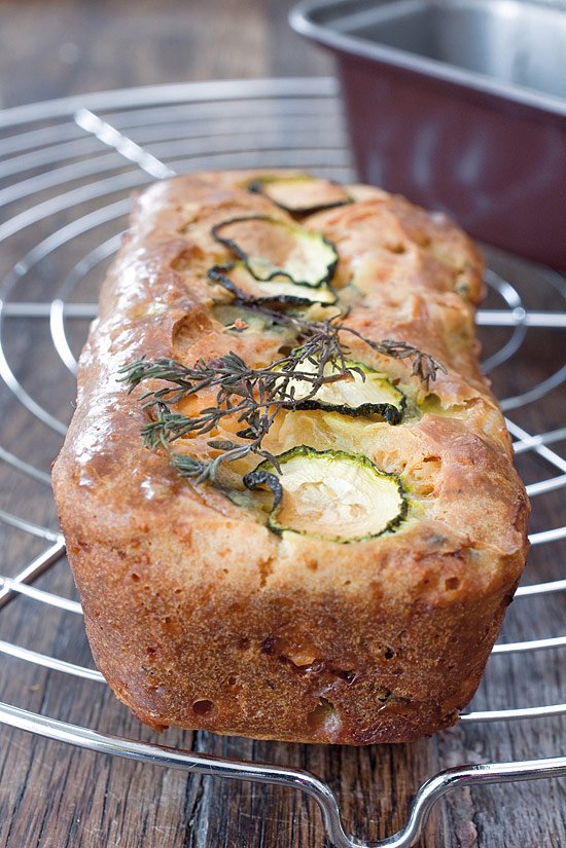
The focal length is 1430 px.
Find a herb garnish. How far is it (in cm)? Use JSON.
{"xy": [255, 382], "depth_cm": 36.6}
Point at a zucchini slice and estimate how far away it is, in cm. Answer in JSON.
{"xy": [330, 494], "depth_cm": 34.4}
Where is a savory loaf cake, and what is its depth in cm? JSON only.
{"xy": [288, 467], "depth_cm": 35.2}
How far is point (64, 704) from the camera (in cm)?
39.3
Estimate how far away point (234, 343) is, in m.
0.393
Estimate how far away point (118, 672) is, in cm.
35.5
